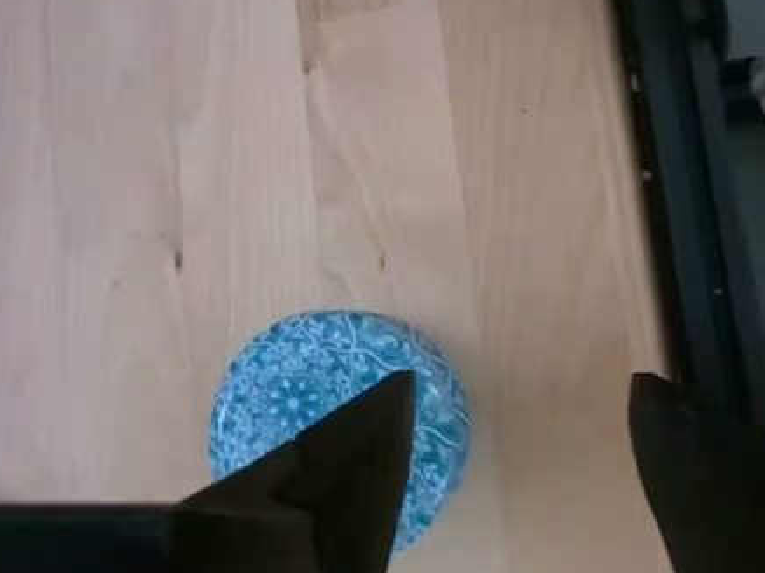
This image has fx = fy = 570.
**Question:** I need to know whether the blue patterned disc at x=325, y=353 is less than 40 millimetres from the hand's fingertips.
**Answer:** nope

